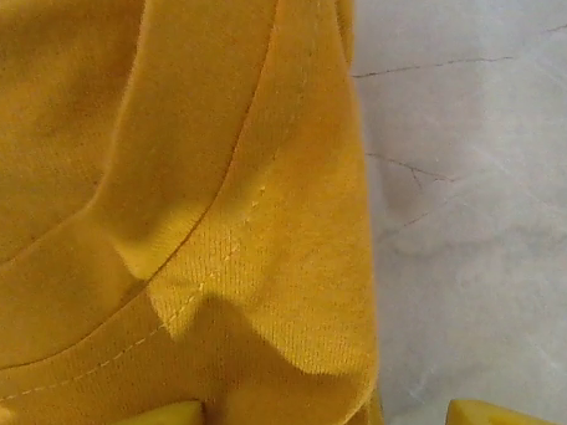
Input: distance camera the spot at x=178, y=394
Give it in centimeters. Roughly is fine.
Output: Approximately 9 cm
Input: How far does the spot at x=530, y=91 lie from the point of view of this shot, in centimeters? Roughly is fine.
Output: Approximately 10 cm
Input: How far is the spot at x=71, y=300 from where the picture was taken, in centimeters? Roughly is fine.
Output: Approximately 9 cm
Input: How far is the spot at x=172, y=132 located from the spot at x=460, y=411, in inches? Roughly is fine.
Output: Approximately 3 in
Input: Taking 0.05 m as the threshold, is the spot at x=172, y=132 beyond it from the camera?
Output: Yes
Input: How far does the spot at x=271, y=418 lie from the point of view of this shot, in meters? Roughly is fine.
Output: Approximately 0.08 m
